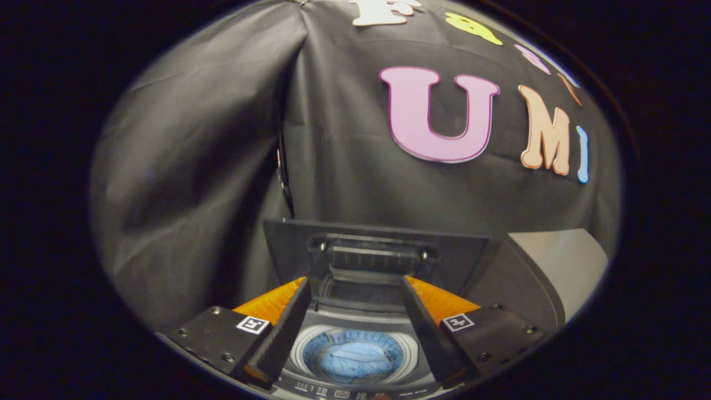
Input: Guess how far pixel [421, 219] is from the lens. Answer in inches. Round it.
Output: 21 inches
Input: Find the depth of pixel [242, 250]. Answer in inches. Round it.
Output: 14 inches
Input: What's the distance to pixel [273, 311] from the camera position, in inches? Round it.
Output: 3 inches
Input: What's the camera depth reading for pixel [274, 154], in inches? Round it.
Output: 16 inches
